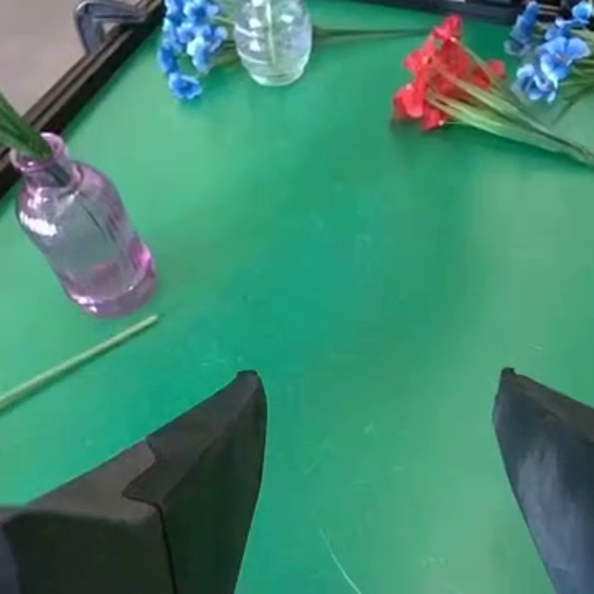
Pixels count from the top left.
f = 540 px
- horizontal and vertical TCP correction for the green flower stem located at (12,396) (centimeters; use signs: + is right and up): [-22.3, -12.3]
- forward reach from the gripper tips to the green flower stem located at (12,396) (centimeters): 21.0
